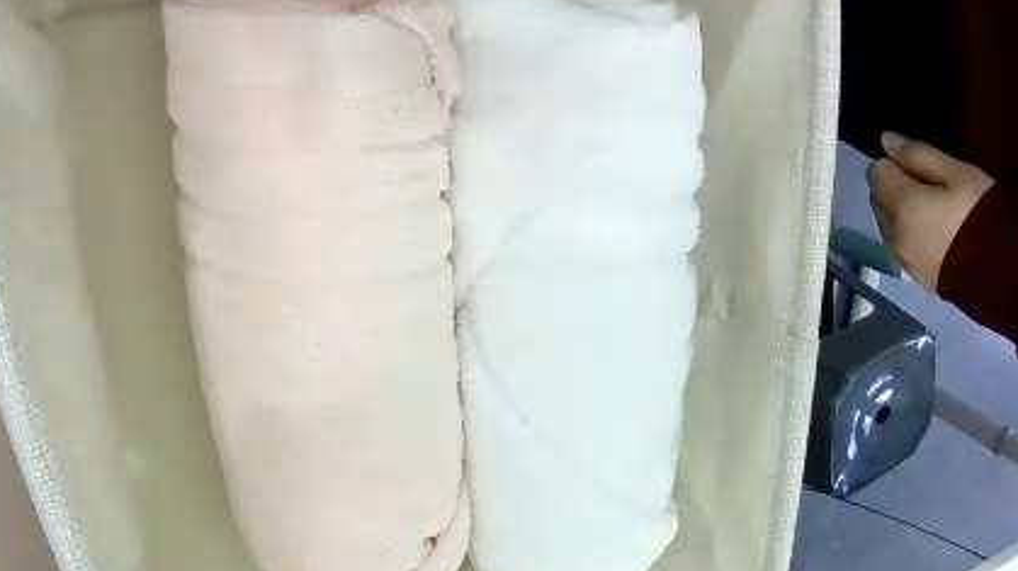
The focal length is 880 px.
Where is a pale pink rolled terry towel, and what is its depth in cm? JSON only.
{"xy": [317, 283], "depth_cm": 22.0}
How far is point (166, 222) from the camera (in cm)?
26.4
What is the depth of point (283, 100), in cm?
19.7
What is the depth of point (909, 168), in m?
0.460
